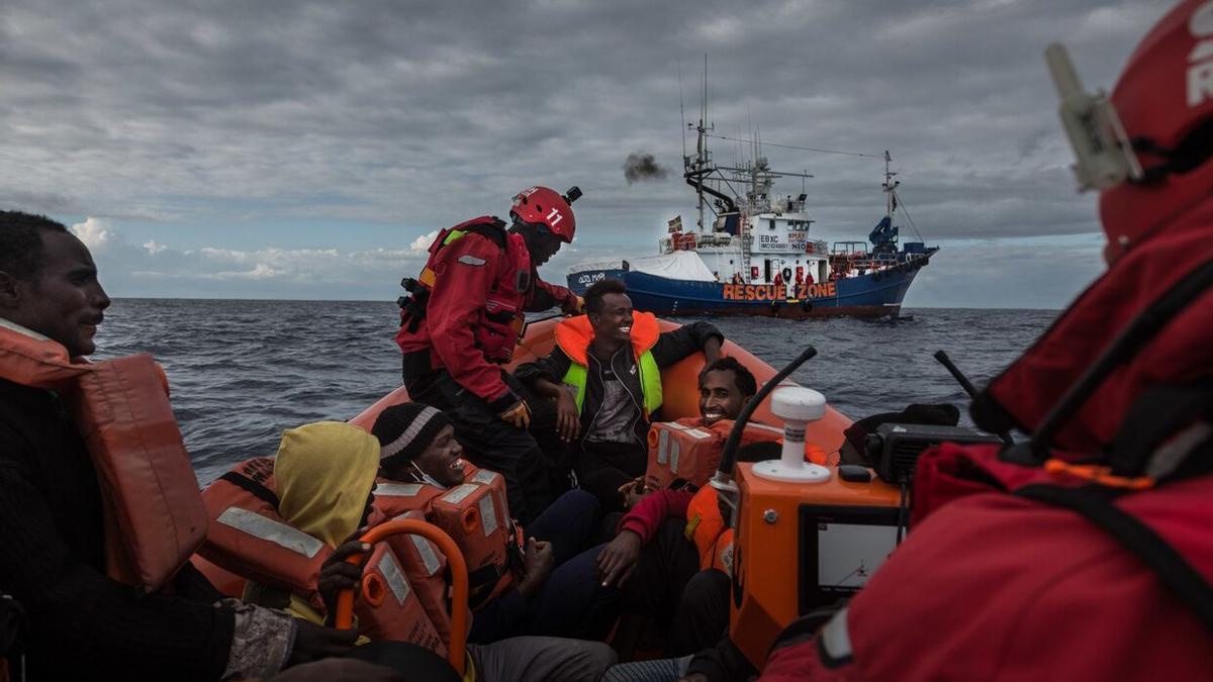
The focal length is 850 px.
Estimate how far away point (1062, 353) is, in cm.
152.6
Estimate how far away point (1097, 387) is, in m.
1.492
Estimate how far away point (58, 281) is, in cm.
200.4
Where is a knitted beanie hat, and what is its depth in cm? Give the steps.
Position in the image: (406, 430)
Opposite edges: (380, 448), (441, 410)
Size in pixels = √((441 - 380)² + (448 - 410)²) = 72 px
Actual size ≈ 20.9 cm
Depth = focal length × actual size / size in pixels = 850 × 20.9 / 72 = 246.7 cm
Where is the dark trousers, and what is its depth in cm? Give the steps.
Position in the image: (489, 440)
Opposite edges: (429, 373), (547, 505)
Size in pixels = √((547 - 429)² + (505 - 373)²) = 177 px
Actual size ≈ 65.2 cm
Depth = focal length × actual size / size in pixels = 850 × 65.2 / 177 = 313.1 cm
